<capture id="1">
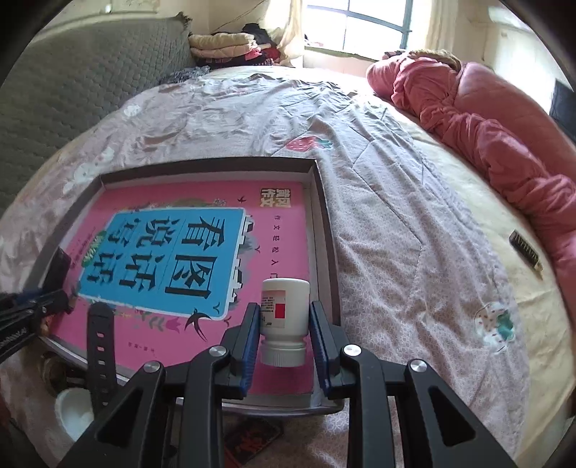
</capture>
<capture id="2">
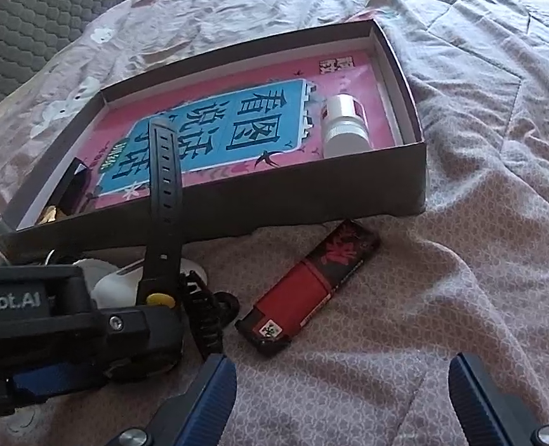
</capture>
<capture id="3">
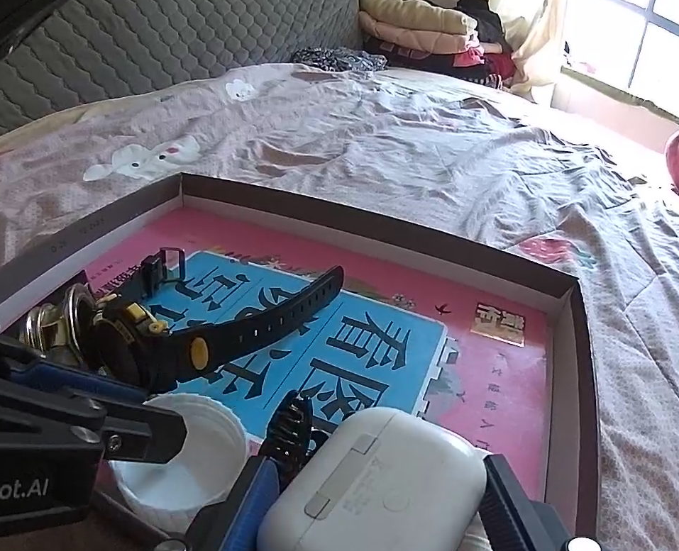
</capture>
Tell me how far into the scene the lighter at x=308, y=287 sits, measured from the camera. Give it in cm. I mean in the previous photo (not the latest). 17.7 centimetres
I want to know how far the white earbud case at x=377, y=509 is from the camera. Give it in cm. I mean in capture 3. 8.5 centimetres
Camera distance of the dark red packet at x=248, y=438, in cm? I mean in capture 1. 9.8 centimetres
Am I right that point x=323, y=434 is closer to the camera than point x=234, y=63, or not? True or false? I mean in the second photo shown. true
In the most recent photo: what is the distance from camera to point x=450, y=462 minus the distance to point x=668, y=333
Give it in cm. -17.7 centimetres
